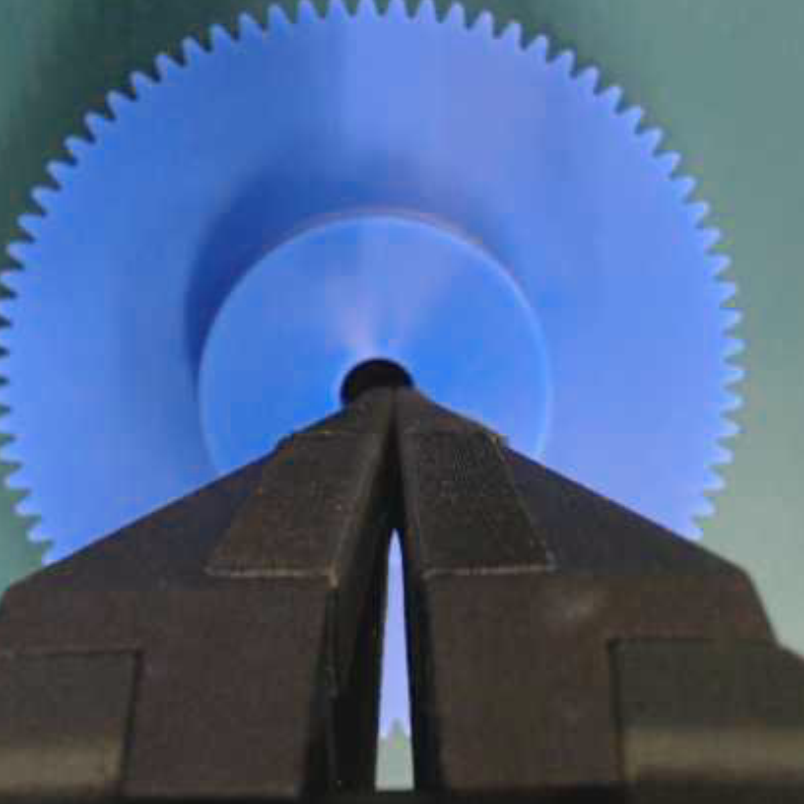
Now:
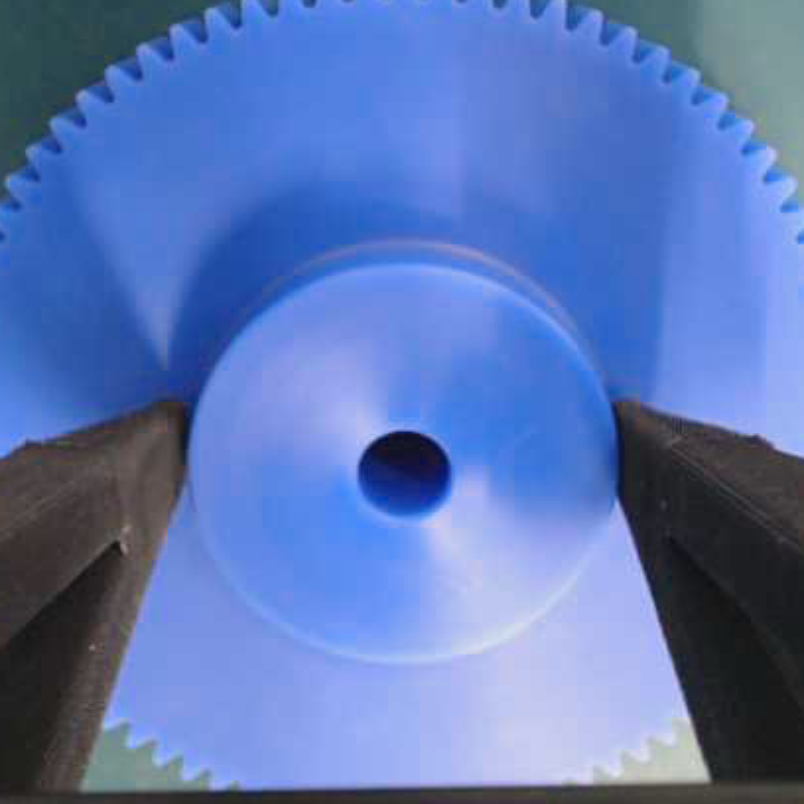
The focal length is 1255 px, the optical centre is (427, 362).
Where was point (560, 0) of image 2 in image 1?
[515, 26]
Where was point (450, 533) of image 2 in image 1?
hidden
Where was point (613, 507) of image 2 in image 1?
moved
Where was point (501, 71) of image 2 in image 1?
[466, 69]
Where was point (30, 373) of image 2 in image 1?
[71, 299]
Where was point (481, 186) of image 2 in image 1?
[448, 159]
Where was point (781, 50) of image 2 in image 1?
[683, 76]
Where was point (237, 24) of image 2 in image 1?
[261, 25]
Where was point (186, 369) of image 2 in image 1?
[202, 300]
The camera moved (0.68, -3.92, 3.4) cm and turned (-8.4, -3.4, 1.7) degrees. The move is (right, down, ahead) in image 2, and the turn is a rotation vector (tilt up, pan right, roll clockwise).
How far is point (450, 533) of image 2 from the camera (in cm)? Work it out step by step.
Match in image 1: hidden, so can't triangulate
Depth ≈ 16.2 cm
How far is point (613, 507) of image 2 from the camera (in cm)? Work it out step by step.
Match in image 1: it moved, so can't triangulate
Depth ≈ 16.2 cm
